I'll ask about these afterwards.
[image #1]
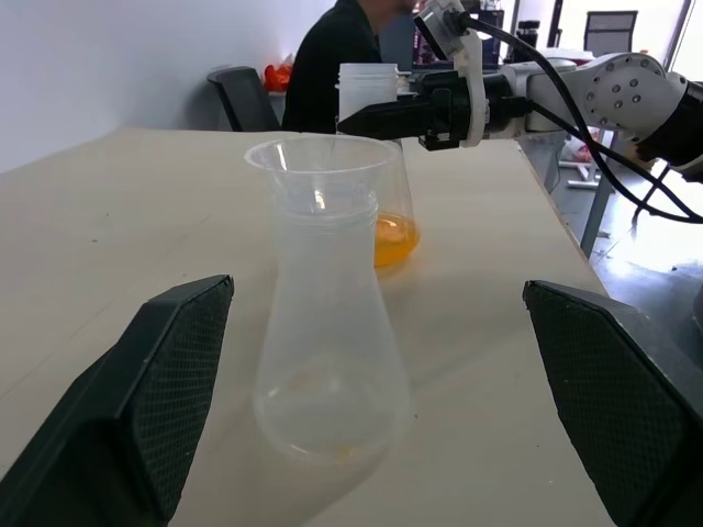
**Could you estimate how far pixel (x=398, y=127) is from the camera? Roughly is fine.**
0.29 metres.

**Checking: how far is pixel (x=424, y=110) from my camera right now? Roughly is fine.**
0.29 metres.

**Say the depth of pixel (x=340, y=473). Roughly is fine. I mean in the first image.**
0.20 metres.

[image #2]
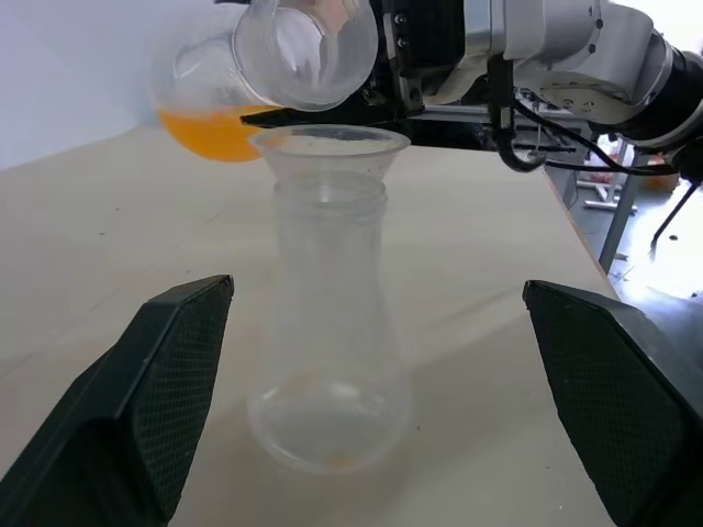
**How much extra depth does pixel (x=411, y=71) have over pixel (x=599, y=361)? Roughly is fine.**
0.12 metres.

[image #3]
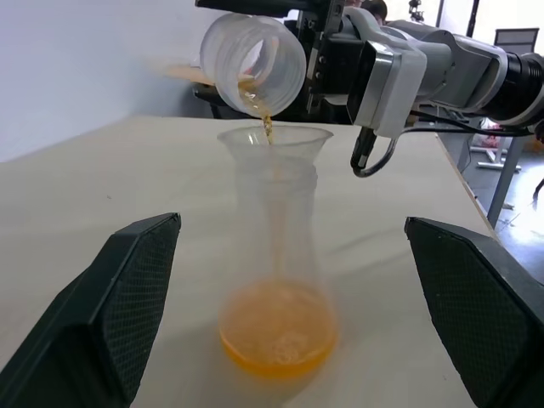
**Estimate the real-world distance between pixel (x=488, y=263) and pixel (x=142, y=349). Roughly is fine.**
0.07 metres.

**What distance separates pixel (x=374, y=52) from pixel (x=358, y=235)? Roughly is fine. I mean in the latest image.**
0.19 metres.

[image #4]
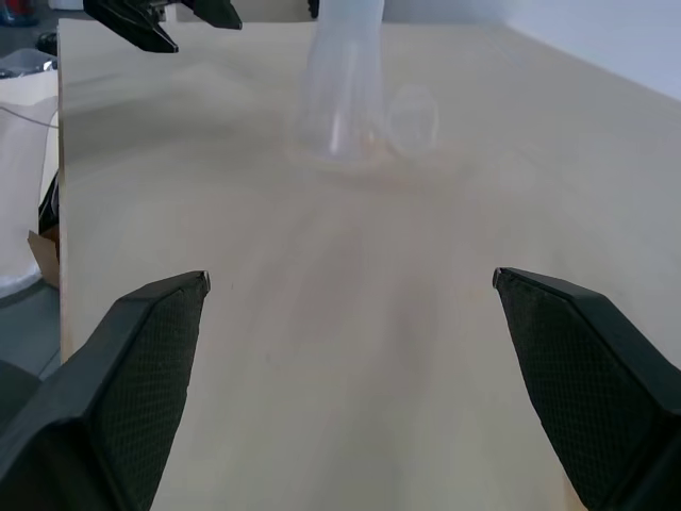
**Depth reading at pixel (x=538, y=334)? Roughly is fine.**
0.08 metres.

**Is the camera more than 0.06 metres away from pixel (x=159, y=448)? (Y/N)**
Y.

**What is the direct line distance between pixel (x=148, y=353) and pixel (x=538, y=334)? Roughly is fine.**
0.07 metres.

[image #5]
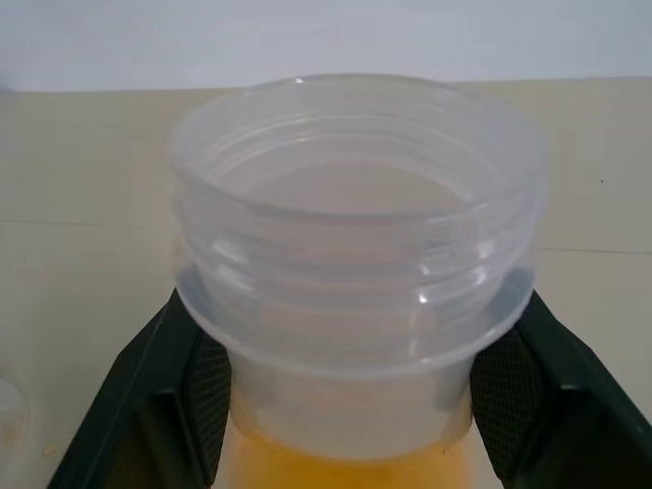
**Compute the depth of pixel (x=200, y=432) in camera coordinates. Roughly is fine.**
0.06 metres.

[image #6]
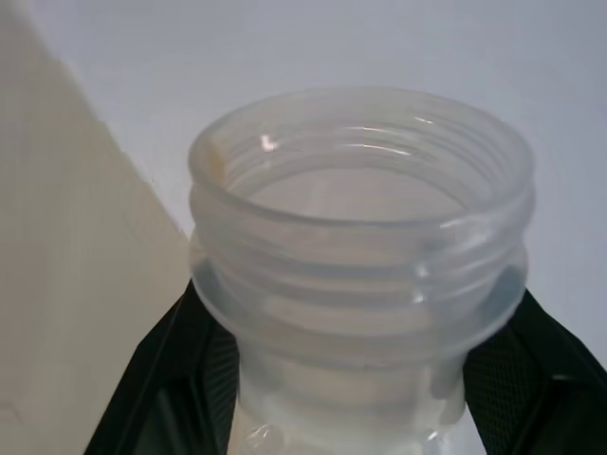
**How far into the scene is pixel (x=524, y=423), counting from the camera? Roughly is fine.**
0.06 metres.

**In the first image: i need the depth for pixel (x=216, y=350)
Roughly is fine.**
0.09 metres.

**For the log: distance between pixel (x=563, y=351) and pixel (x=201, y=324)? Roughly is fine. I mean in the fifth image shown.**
0.06 metres.

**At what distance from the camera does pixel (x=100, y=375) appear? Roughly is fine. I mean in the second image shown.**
0.06 metres.

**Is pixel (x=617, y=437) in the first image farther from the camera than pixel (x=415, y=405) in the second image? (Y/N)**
N.

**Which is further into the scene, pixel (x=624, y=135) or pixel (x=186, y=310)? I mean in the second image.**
Pixel (x=624, y=135).

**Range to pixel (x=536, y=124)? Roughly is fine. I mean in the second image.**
0.30 metres.

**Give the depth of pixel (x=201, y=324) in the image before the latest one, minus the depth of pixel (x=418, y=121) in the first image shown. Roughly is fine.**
-0.23 metres.

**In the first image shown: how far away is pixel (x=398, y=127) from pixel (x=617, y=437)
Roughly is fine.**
0.26 metres.

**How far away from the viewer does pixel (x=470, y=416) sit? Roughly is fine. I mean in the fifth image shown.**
0.08 metres.

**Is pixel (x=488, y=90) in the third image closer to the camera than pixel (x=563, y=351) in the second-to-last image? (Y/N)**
N.

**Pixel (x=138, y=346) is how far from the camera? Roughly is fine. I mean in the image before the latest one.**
0.06 metres.

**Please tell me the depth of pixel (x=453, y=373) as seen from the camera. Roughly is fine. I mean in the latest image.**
0.08 metres.

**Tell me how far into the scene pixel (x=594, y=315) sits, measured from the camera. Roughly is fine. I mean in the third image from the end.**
0.07 metres.

